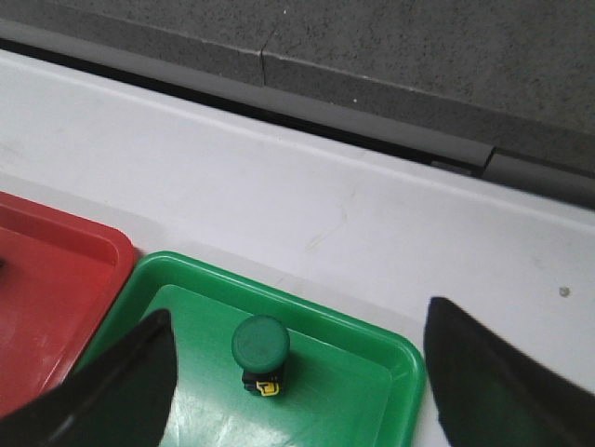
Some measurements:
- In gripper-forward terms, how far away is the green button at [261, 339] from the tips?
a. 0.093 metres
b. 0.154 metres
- b
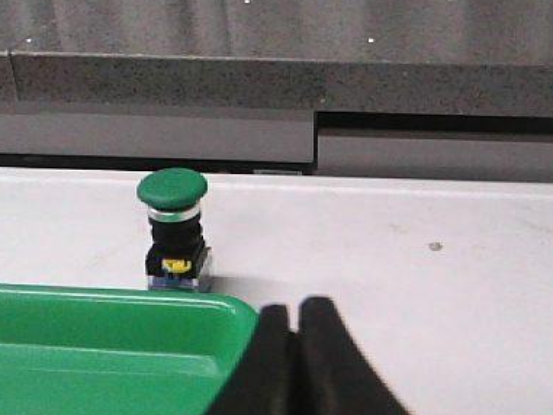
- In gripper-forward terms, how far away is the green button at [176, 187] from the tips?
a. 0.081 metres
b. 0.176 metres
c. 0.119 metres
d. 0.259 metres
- d
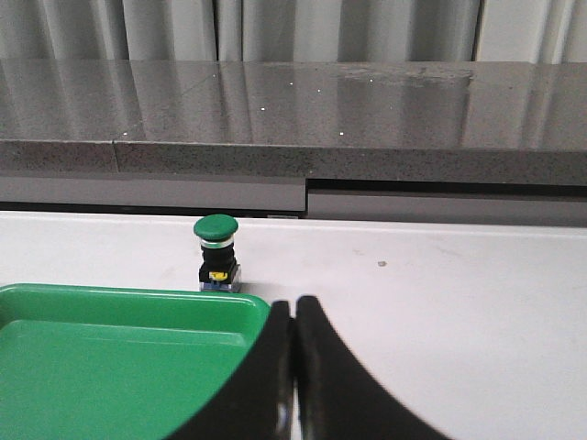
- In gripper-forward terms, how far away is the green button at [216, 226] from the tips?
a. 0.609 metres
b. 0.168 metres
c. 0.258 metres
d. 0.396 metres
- c
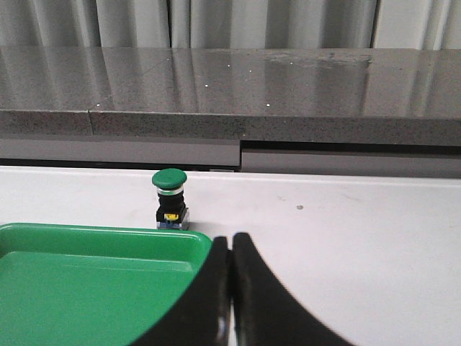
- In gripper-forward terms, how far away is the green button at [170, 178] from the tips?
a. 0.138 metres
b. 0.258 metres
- b
